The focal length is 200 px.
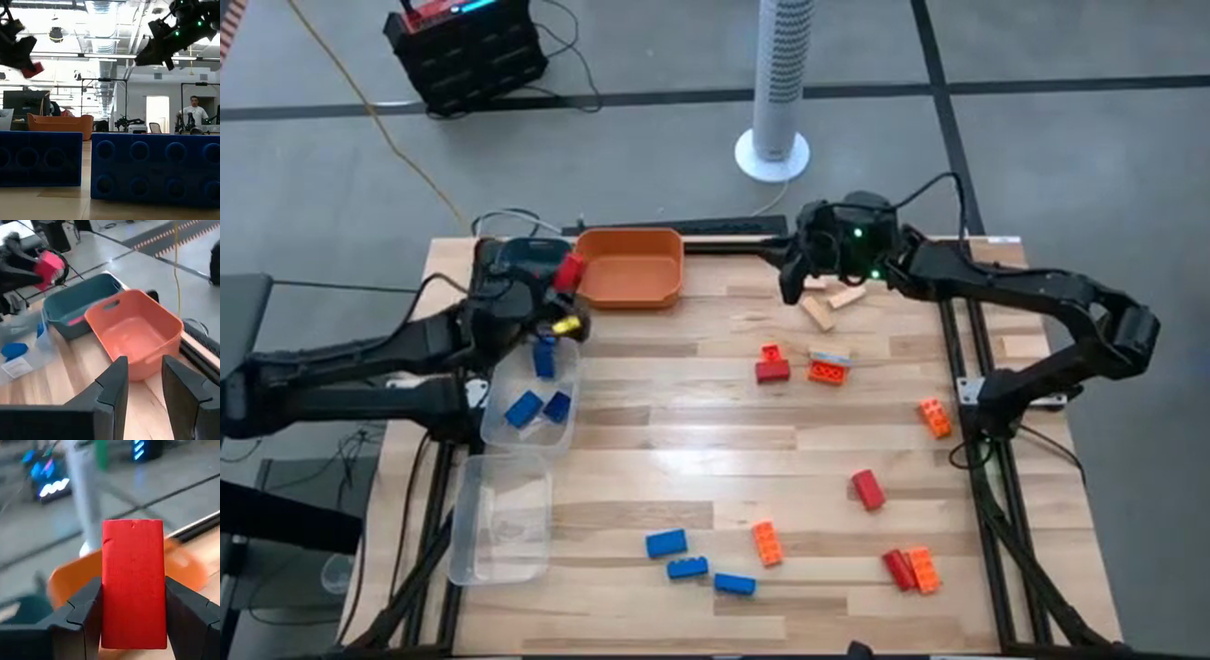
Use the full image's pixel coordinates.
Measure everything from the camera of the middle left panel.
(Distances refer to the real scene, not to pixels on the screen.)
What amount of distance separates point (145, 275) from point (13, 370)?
221.9 centimetres

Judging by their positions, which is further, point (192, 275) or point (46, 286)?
point (192, 275)

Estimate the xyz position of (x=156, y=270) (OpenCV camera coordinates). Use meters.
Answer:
(0.583, -0.749, 2.472)

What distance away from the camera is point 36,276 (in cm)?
33.7

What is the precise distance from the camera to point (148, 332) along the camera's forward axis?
466mm

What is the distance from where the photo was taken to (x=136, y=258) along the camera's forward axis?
2.895 m

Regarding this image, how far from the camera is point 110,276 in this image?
580 millimetres

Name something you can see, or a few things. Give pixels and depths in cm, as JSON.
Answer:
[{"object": "teal tray", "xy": [74, 305], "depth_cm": 61.0}, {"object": "orange tray", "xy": [135, 333], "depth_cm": 47.7}]

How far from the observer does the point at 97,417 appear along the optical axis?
4.5 cm

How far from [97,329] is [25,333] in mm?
236

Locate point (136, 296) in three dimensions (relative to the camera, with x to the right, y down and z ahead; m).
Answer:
(0.065, -0.080, 0.478)

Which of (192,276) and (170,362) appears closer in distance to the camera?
(170,362)

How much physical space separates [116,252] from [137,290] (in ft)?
9.682

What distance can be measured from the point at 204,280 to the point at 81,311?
6.121 feet

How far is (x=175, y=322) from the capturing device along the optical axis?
14.61 inches

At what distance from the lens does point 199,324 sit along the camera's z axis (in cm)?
160.6

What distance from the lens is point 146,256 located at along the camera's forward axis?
111.96 inches
